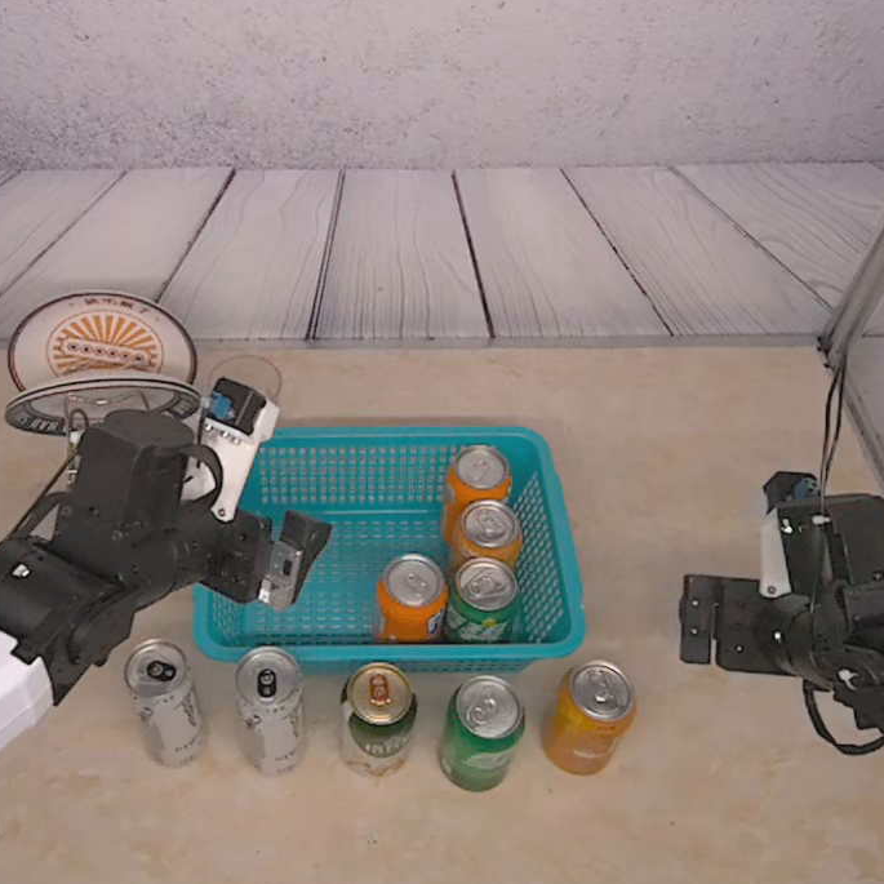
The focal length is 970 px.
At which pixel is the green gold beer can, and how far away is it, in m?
(377, 698), 0.812 m
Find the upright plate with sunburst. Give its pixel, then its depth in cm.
(63, 333), 103.4 cm
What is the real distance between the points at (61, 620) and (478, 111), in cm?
72.8
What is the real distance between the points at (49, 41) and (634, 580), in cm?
80.9
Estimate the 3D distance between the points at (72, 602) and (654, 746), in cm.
61.2
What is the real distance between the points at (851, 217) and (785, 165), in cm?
12.5
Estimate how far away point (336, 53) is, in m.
0.979
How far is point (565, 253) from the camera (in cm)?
116.3
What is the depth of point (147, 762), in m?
0.882
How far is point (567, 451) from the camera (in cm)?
113.8
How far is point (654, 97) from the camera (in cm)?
101.4
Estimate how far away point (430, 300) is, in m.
1.217
